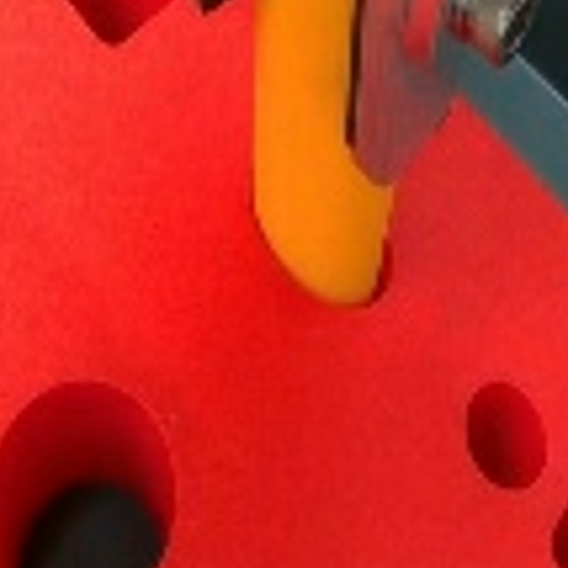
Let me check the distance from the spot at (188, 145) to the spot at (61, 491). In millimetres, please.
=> Looks like 71 mm.
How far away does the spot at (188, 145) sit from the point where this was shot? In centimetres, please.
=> The camera is 19.1 cm from the spot at (188, 145).
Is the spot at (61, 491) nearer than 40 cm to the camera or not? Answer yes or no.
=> yes
